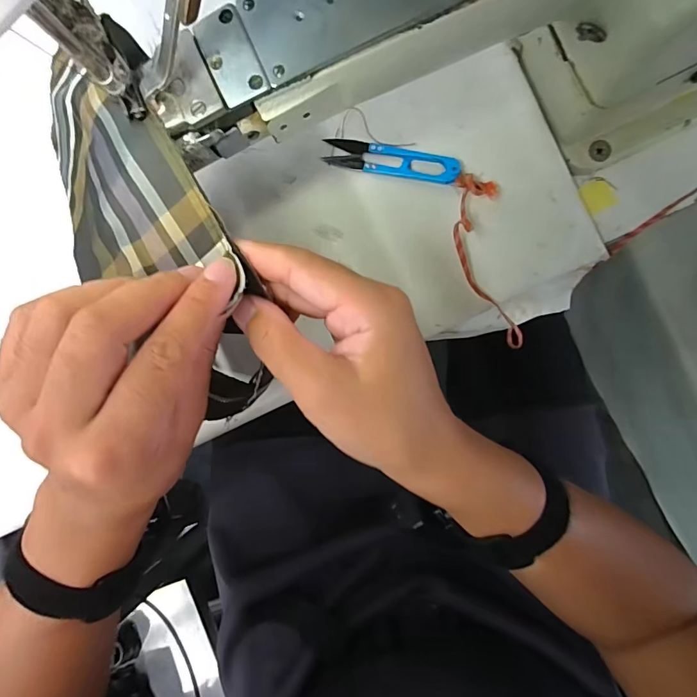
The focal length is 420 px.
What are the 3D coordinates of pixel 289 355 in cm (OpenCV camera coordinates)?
(-2.6, 0.3, 18.6)

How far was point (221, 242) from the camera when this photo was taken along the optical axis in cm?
19.1

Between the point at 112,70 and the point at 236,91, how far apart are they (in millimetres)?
49

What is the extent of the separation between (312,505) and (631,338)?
490 millimetres

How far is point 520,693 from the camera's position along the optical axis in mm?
322

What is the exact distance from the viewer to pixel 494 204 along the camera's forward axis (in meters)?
0.302

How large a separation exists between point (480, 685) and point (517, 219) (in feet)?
1.197

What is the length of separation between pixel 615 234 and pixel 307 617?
1.404 ft

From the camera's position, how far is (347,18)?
182 mm

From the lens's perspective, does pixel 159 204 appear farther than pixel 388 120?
No

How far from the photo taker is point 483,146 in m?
0.302

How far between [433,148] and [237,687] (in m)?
0.525

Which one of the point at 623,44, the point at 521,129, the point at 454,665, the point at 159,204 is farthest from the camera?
the point at 454,665

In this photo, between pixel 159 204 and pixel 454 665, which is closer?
pixel 159 204

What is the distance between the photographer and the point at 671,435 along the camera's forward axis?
609 millimetres

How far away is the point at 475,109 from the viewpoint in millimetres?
299

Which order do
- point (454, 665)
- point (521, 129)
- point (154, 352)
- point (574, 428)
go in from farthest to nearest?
point (574, 428) → point (454, 665) → point (521, 129) → point (154, 352)

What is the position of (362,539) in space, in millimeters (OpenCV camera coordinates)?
(14, 186, 410)

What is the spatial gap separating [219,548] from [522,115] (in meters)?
0.465

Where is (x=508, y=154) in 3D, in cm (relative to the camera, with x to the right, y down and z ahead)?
(11.5, -13.9, 30.0)

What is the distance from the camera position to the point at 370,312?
18.3 centimetres

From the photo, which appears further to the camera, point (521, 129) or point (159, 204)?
point (521, 129)

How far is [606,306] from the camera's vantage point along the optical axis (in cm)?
60.1
